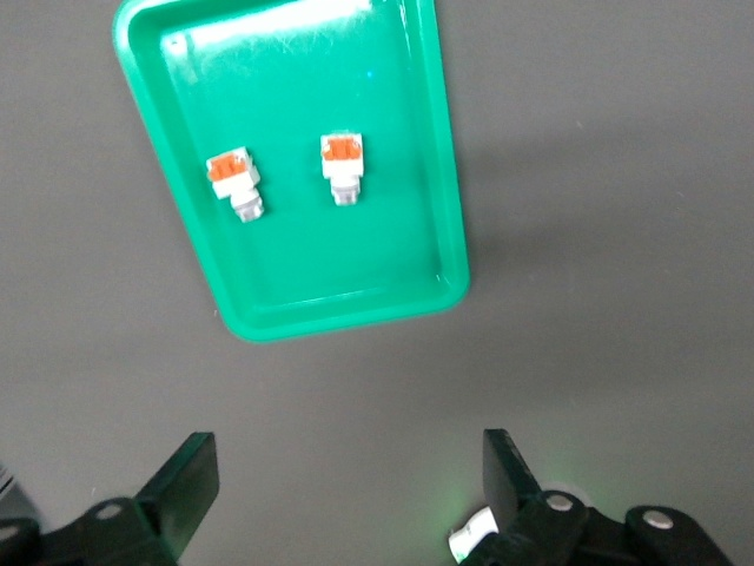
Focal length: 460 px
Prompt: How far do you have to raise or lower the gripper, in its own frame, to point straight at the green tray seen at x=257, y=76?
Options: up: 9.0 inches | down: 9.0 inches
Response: up: 9.0 inches

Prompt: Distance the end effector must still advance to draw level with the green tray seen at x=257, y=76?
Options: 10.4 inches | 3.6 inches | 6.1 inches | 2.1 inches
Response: 10.4 inches

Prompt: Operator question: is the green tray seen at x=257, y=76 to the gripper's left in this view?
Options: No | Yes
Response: Yes

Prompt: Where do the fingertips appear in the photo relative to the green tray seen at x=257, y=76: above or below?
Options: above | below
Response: below

